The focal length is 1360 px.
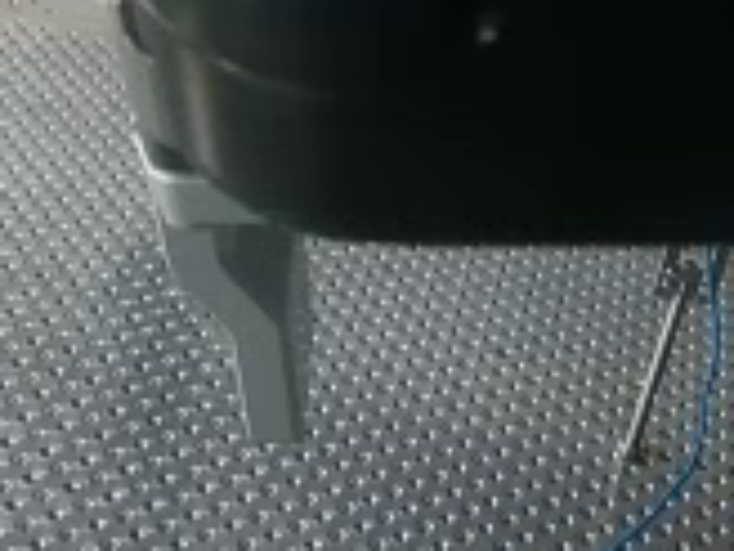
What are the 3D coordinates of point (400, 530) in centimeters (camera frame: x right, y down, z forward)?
(1.6, 12.5, 66.1)

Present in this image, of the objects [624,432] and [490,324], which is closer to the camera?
[624,432]

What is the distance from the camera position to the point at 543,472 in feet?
2.333

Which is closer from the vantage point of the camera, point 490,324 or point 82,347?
point 82,347

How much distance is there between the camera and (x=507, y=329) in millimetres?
816

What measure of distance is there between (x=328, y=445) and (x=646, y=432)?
182mm

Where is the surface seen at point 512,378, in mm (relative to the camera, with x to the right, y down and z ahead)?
(84, 59, 777)

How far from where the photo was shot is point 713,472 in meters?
0.729

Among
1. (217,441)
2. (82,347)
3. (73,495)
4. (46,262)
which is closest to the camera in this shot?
(73,495)

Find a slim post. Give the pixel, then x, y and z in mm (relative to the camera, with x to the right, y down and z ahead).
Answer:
[660,360], at (154, 44, 704)

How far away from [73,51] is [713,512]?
596 millimetres

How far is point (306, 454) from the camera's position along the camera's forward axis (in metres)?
0.698

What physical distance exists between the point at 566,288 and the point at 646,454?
0.520 ft

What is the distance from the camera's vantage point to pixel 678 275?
26.48 inches

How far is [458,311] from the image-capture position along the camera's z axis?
824mm

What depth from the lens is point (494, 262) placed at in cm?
87.6

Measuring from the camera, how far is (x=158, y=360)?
747 millimetres

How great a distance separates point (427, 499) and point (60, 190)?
0.338m
